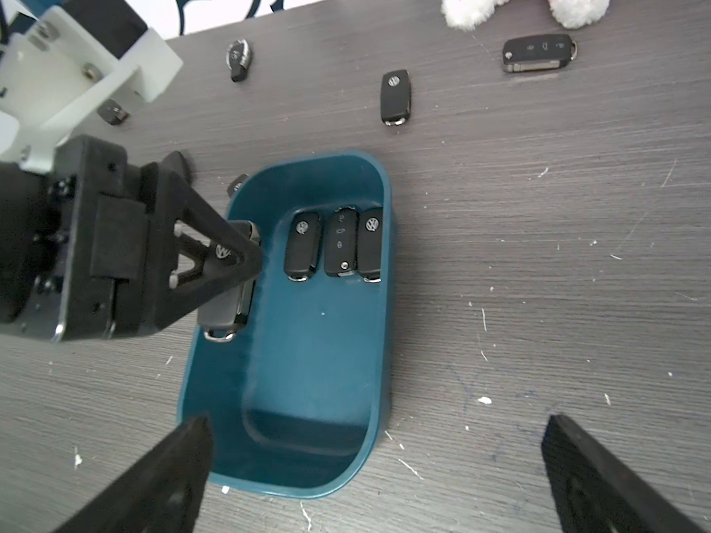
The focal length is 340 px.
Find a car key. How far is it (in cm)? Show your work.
Pixel: (342, 224)
Edges: (339, 276), (342, 208)
Size in the image = sqrt((342 - 339)^2 + (276 - 208)^2) = 68 px
True size ≈ 6.4 cm
Distance = focal length * true size / size in the image = 340 * 6.4 / 68 = 32.0 cm
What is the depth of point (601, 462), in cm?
7.3
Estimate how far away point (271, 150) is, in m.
0.447
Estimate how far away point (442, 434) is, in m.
0.262
